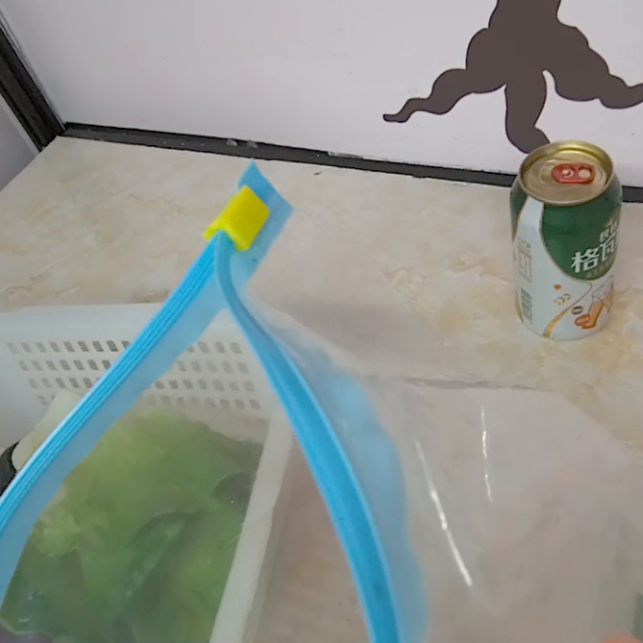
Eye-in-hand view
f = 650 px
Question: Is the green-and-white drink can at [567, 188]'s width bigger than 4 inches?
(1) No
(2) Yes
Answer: 1

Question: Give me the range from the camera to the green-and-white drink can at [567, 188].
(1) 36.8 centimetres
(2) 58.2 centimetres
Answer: 1

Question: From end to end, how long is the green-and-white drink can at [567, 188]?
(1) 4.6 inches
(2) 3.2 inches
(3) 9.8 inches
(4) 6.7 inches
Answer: 1

